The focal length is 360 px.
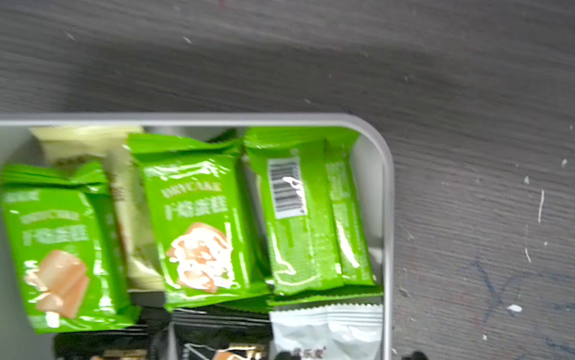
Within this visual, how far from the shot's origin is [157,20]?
201 mm

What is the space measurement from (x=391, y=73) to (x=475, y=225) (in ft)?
0.29

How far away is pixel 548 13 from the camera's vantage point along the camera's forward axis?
0.506 ft

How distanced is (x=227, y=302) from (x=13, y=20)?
0.18 metres

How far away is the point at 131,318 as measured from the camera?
19.6 centimetres

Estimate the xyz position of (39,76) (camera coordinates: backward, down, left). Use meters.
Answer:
(-0.221, -0.052, 0.127)

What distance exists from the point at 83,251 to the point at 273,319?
0.294 ft

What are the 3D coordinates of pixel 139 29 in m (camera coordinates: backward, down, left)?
(-0.204, -0.073, 0.073)

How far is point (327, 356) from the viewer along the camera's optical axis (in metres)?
0.17

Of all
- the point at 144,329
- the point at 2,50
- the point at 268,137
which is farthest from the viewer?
the point at 2,50

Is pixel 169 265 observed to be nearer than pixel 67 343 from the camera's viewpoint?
Yes

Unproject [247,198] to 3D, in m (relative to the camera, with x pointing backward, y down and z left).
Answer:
(-0.177, 0.008, 0.017)

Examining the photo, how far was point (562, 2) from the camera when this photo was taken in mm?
152

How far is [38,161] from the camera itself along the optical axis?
0.636ft

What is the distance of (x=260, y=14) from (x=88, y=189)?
0.11 m

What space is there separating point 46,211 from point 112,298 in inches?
1.79

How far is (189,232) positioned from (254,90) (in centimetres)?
7.3

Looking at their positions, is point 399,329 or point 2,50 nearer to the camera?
point 399,329

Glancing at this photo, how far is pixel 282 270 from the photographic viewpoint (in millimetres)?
168

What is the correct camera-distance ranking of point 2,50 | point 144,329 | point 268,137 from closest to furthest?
point 268,137 < point 144,329 < point 2,50

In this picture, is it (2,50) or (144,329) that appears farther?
(2,50)

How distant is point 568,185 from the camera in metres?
0.17

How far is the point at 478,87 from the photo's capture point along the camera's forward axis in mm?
168
